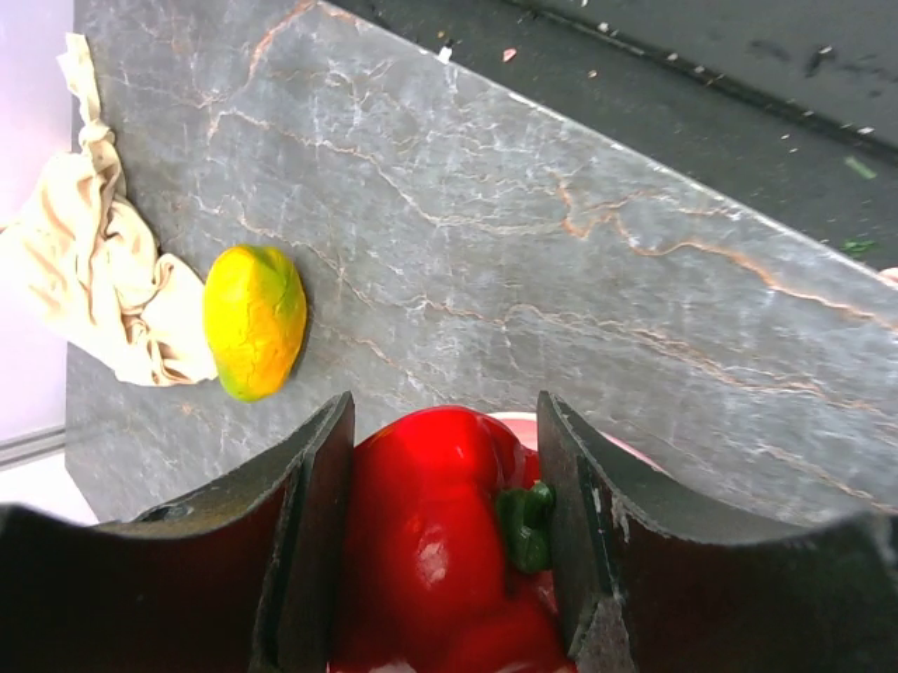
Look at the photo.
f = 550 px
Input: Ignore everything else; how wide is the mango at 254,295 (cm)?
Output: 6.1 cm
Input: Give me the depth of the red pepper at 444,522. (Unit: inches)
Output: Somewhere near 4.2 in.
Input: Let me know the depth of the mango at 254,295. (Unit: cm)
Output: Around 32.5 cm.
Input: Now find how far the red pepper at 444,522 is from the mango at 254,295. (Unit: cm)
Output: My estimate is 25.7 cm.
